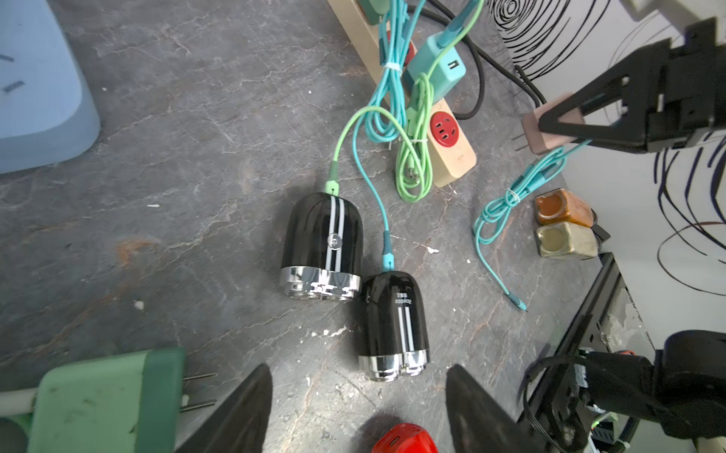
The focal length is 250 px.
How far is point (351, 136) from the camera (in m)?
0.242
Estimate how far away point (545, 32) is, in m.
0.498
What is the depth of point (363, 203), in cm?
22.9
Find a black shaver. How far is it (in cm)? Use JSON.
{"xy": [323, 239], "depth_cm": 16.5}
